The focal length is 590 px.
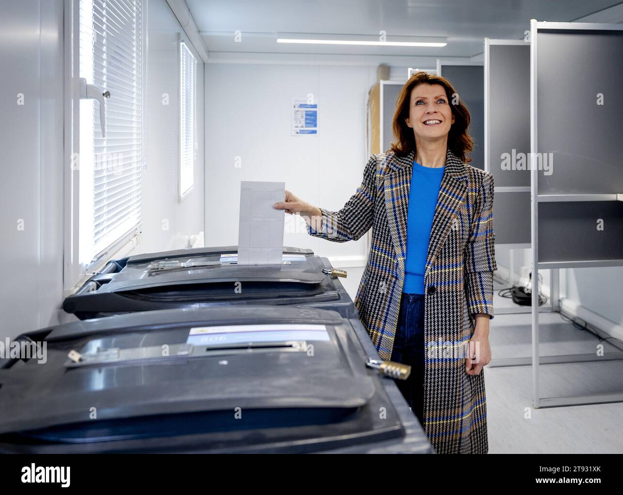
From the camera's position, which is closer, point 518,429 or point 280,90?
point 518,429

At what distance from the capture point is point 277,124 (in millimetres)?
6656

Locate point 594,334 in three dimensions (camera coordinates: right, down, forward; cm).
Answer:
(191, 59, 396)

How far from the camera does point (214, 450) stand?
63 cm

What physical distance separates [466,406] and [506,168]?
2376mm

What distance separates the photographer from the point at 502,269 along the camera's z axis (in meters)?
5.76

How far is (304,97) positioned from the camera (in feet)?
21.8

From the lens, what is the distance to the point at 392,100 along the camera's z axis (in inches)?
229

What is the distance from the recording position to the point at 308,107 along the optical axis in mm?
6652

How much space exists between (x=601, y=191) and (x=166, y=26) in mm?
2561

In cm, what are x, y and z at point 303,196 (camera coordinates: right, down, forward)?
(-9, -58, 675)

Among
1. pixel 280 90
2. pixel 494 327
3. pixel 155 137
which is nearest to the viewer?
pixel 155 137

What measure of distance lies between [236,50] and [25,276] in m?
5.54

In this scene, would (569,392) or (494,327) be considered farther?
(494,327)

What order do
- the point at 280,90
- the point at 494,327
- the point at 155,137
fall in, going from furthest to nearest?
1. the point at 280,90
2. the point at 494,327
3. the point at 155,137

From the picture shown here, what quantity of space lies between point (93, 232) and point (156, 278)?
0.63 m

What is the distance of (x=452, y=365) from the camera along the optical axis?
1.61 metres

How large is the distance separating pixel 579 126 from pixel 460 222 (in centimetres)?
149

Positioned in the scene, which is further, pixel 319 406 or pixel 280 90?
pixel 280 90

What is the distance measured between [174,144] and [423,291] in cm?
263

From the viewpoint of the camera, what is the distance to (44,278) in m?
1.31

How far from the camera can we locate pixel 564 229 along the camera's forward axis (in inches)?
110

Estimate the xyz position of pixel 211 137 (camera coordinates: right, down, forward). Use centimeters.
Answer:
(-113, -124, 659)
